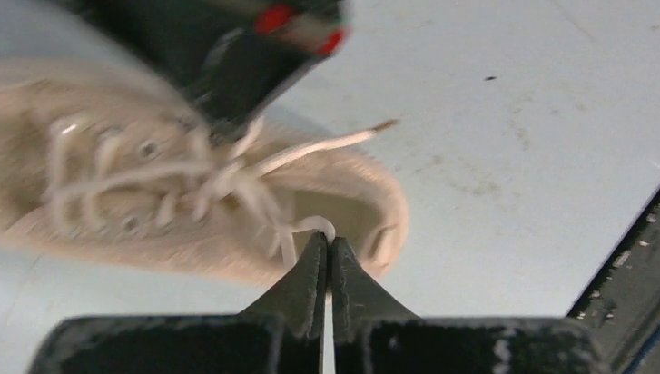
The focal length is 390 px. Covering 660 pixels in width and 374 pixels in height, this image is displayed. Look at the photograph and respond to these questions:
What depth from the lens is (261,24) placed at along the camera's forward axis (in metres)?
0.09

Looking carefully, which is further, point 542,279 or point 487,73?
point 542,279

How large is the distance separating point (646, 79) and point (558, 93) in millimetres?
61

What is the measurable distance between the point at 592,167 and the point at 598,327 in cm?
11.4

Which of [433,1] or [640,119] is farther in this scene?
[640,119]

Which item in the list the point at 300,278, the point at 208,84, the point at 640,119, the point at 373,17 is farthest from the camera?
the point at 640,119

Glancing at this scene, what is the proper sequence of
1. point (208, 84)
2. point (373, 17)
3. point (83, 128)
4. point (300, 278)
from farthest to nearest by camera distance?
point (373, 17), point (83, 128), point (208, 84), point (300, 278)

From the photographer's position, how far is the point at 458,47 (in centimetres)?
23.3

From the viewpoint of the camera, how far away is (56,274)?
0.757 feet

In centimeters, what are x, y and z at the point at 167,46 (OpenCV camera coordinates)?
(-4.8, -4.2, 11.7)

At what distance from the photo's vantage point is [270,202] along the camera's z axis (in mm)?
174

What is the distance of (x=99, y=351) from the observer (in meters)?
0.03

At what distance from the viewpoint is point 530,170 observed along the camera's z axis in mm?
247

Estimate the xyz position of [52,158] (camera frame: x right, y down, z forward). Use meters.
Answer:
(-0.118, -0.012, 0.167)

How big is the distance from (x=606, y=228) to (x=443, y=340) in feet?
0.94

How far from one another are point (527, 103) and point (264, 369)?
0.25 m

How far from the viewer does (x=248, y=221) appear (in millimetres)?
170

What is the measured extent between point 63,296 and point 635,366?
1.267 feet

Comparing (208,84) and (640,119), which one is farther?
(640,119)

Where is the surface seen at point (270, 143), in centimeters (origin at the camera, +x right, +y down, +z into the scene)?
(-2.9, -2.1, 19.3)

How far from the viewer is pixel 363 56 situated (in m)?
0.23

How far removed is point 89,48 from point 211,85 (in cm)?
12.9

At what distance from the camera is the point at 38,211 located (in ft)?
0.59
